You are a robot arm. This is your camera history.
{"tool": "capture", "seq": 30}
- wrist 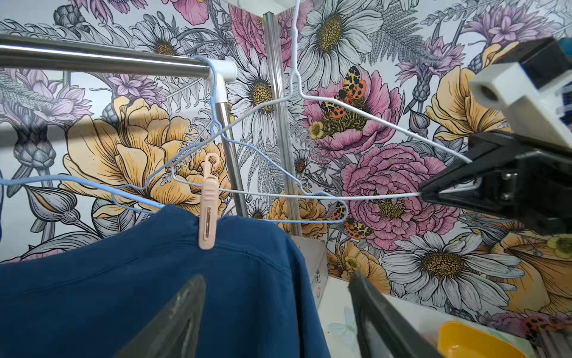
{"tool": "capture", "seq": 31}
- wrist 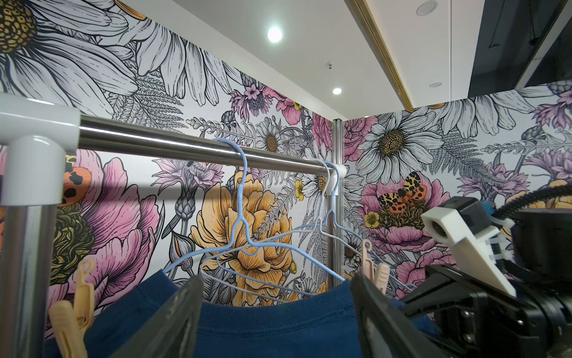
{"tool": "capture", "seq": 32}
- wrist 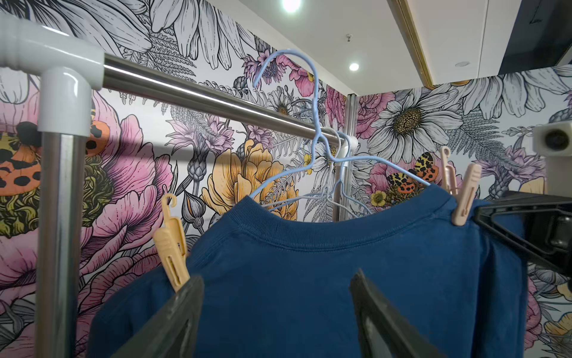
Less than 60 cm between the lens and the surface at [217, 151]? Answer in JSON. {"result": true}
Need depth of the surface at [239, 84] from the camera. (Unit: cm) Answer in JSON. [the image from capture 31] {"result_cm": 50.6}
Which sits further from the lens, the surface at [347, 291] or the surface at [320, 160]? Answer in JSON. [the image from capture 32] {"result": "surface at [320, 160]"}
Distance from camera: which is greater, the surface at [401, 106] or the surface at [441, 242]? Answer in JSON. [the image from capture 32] {"result": "surface at [401, 106]"}
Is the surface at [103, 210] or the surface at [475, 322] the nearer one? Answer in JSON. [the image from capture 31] {"result": "surface at [475, 322]"}
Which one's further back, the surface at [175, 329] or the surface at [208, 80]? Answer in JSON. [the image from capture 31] {"result": "surface at [208, 80]"}
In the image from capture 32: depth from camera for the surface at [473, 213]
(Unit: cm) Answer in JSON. {"result_cm": 20.6}
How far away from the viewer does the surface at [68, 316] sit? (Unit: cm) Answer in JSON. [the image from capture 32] {"result_cm": 12.6}
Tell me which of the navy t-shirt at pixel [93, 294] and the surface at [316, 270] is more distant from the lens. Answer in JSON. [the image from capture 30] {"result": "surface at [316, 270]"}
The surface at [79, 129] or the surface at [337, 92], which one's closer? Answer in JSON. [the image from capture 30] {"result": "surface at [79, 129]"}
